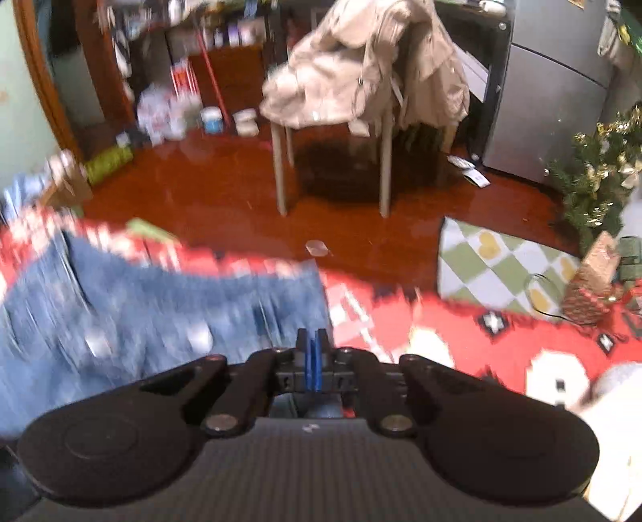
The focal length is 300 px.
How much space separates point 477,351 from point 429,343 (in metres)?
0.04

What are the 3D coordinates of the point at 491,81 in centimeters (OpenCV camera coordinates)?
(73.9, -74.9, 88.5)

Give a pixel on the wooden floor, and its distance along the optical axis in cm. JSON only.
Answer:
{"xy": [224, 193], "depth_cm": 116.9}

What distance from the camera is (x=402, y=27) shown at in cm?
46.7

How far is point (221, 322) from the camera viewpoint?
7.62 inches

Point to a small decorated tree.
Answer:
[598,173]

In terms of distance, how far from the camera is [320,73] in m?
0.68

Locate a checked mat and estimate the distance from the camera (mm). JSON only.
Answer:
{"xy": [501, 265], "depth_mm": 800}

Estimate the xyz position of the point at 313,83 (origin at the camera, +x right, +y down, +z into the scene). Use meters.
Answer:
(0.007, -0.469, 0.676)

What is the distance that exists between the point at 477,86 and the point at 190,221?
1.31m

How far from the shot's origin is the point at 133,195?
4.076 feet

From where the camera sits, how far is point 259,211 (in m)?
1.07

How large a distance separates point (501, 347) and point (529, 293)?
762mm

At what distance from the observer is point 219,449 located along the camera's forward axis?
0.05m

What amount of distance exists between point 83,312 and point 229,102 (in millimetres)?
1609

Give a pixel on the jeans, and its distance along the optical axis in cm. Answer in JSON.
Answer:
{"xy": [160, 313], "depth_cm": 20.0}

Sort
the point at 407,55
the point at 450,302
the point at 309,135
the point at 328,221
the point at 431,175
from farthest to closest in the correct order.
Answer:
the point at 309,135 > the point at 431,175 > the point at 328,221 > the point at 407,55 > the point at 450,302

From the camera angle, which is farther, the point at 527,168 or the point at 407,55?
the point at 527,168

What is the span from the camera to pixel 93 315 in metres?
0.20

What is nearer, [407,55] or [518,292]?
[407,55]

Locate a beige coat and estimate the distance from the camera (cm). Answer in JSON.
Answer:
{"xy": [361, 68], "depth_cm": 59.7}

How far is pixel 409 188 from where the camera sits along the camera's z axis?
1097mm
